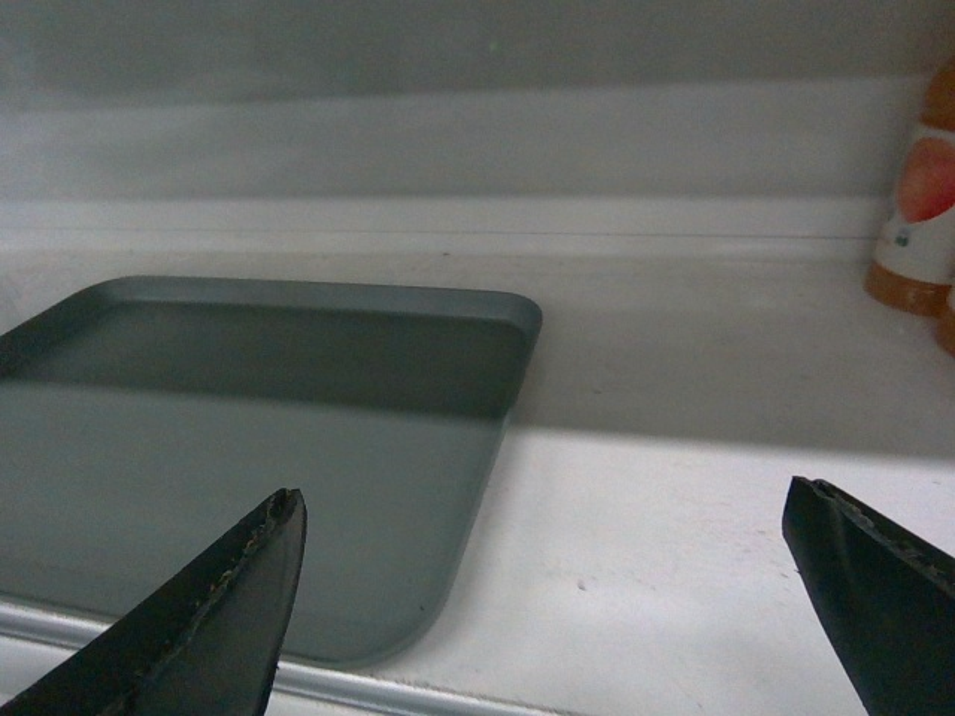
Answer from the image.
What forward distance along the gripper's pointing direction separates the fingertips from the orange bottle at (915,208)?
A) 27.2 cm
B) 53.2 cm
A
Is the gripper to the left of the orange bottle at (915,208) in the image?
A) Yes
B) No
A
